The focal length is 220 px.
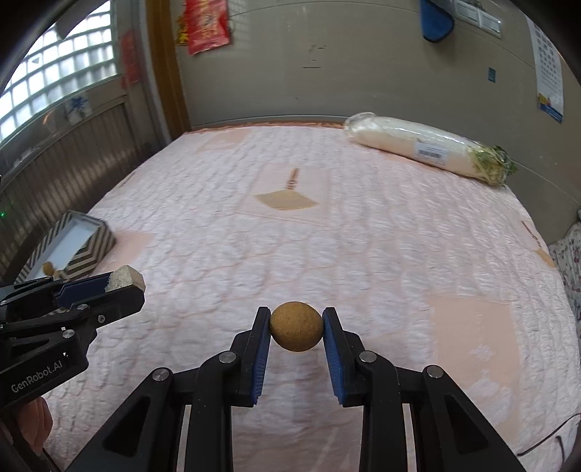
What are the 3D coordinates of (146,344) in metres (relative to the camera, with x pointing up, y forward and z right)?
(-0.071, 0.146, -0.120)

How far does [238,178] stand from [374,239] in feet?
0.691

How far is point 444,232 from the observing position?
0.207 metres

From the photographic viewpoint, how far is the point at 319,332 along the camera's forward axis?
0.358ft

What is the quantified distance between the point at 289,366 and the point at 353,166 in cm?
29.1

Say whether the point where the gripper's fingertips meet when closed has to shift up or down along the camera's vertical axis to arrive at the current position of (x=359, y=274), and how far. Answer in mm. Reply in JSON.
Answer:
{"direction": "up", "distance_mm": 23}

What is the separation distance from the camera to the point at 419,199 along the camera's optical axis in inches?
9.85

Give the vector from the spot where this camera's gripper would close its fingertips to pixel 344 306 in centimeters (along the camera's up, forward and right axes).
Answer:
(0.0, 3.4, 3.8)

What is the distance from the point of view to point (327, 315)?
111mm

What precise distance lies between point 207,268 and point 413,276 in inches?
7.31

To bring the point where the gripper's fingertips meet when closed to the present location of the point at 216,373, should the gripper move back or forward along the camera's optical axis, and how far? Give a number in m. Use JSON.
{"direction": "back", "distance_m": 0.060}

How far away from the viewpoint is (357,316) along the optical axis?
0.156 metres

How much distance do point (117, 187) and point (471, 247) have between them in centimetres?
63.4

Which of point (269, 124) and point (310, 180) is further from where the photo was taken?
point (269, 124)

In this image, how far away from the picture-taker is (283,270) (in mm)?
190

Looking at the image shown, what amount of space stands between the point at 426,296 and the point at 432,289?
0.011 metres

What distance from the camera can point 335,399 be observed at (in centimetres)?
11.7

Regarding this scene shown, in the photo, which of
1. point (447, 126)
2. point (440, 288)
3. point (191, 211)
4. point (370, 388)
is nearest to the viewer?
point (370, 388)

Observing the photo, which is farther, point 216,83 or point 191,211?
point 216,83

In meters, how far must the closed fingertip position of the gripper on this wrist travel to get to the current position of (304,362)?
0.034

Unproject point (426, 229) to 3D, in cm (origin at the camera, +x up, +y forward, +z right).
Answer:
(3.2, 21.2, 14.7)

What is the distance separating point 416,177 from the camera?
0.289 meters

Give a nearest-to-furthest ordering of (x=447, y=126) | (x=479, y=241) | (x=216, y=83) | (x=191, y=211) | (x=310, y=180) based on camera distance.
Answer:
(x=479, y=241)
(x=191, y=211)
(x=310, y=180)
(x=447, y=126)
(x=216, y=83)

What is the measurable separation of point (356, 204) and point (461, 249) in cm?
13.2

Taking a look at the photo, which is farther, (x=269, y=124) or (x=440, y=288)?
(x=269, y=124)

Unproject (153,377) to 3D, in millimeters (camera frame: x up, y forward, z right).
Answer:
(-44, 62, -51)

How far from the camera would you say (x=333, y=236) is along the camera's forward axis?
21.3 centimetres
